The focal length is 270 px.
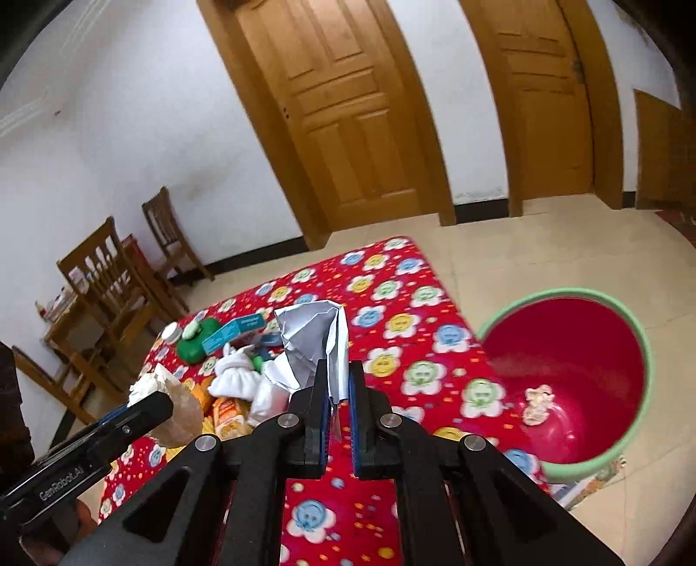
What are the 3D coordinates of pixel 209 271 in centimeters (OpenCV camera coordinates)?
(-116.2, -23.7, 215.9)

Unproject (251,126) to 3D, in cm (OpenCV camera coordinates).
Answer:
(-53.7, -101.5, 129.2)

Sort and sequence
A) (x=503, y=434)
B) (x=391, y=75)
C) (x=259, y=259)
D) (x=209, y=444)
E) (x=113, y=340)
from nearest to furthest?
(x=209, y=444)
(x=503, y=434)
(x=113, y=340)
(x=391, y=75)
(x=259, y=259)

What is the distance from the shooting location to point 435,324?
271mm

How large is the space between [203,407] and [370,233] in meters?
1.603

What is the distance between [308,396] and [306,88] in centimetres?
177.2

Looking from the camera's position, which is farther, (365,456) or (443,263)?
(443,263)

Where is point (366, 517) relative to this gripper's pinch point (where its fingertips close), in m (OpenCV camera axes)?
(0.017, 0.126, 0.021)

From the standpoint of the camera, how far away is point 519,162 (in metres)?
1.116

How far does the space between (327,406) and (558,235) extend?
5.198ft

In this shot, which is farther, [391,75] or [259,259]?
[259,259]

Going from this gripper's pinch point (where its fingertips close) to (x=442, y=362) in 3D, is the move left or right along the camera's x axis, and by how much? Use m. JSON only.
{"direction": "right", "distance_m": 0.093}

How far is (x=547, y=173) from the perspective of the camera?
4.117ft

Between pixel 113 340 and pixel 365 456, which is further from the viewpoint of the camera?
pixel 113 340

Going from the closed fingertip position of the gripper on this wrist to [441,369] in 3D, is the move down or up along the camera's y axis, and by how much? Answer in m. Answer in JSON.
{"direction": "down", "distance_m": 0.029}

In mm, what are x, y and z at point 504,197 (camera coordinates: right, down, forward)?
(954, -590, 1283)

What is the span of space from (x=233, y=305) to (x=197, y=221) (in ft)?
5.761

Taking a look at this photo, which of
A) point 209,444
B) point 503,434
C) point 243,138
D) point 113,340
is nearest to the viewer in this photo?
point 209,444

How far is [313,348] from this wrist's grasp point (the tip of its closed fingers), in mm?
19

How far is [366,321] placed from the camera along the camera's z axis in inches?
12.43

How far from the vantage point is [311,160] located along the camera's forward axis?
1594 mm

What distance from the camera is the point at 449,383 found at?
215mm

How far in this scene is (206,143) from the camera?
138.8 centimetres

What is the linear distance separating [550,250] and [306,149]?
155.9 cm

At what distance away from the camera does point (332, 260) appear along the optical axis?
0.457m

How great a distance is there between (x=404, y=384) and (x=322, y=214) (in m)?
1.748

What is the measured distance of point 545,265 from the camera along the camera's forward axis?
3.208 feet
